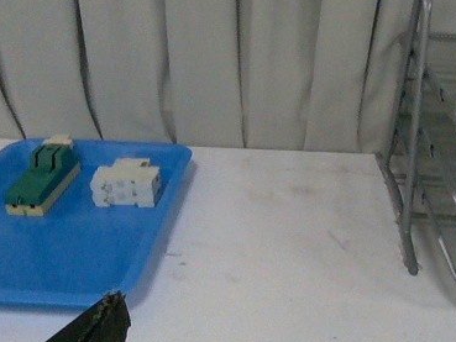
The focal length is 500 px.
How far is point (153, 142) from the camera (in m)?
0.691
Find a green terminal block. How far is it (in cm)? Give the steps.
Location: (53, 169)
Edges: (13, 214), (72, 142)
Apparent span = √((72 − 13)² + (214 − 142)²) = 93 px
Physical span ≈ 11.5 cm
Depth = focal length × physical span ÷ apparent span = 500 × 11.5 ÷ 93 = 61.8 cm
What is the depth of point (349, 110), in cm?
70.6
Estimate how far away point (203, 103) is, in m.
0.720
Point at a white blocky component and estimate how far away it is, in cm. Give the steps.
Location: (130, 182)
Edges: (90, 182), (161, 182)
Apparent span = 161 − 90 = 71 px
Physical span ≈ 8.2 cm
Depth = focal length × physical span ÷ apparent span = 500 × 8.2 ÷ 71 = 57.7 cm
